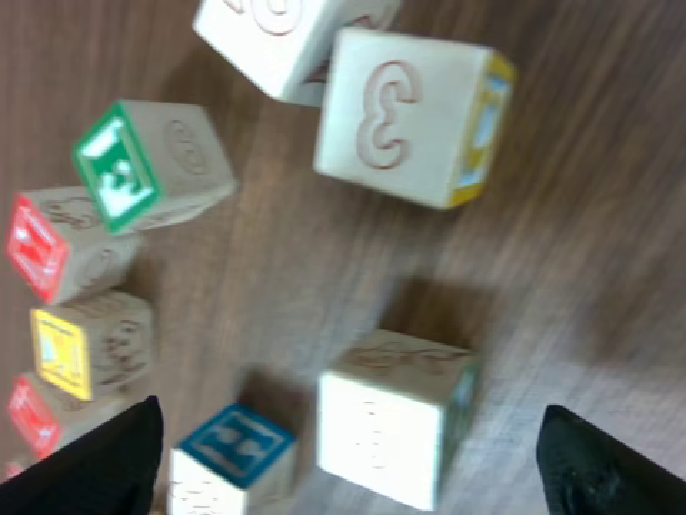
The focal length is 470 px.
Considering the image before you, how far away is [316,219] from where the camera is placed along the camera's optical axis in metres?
0.14

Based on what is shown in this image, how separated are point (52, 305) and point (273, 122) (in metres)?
0.11

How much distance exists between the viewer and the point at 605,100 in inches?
3.95

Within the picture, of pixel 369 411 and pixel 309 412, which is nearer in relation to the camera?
pixel 369 411

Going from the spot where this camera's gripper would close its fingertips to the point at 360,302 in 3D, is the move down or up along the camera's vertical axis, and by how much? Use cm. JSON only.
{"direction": "up", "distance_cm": 2.1}

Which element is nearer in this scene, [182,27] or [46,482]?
[46,482]

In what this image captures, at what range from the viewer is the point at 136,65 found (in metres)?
0.17

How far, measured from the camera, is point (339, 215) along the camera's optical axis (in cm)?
13.9

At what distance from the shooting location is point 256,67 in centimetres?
11.0

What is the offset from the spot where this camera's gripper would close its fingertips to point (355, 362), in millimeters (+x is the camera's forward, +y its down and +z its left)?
(25, -7, -2)

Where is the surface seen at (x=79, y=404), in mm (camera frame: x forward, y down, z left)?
(200, 63, 113)

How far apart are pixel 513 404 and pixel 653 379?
0.112 ft

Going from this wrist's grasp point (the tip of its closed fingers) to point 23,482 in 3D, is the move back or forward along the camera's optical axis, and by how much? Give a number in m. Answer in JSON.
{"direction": "back", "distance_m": 0.033}

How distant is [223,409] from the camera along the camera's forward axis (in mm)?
174

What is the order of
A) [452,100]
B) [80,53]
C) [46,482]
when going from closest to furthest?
[46,482] < [452,100] < [80,53]

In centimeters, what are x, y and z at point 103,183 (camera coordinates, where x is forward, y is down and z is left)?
(14.1, -2.2, 7.2)

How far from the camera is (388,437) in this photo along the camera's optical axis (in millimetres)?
112

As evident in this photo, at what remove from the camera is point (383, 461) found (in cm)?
11.4

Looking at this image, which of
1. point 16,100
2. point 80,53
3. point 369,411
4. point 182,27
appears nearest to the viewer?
point 369,411

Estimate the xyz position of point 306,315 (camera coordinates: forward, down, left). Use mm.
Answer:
(153, 19, 12)

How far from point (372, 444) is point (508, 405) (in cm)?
4.0

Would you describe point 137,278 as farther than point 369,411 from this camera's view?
Yes

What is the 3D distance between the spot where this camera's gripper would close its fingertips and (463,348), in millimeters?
48

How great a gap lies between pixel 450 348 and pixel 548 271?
1.34 inches

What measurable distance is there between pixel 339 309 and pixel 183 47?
0.334ft

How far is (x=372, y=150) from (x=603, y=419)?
0.09m

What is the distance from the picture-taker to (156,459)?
0.09 metres
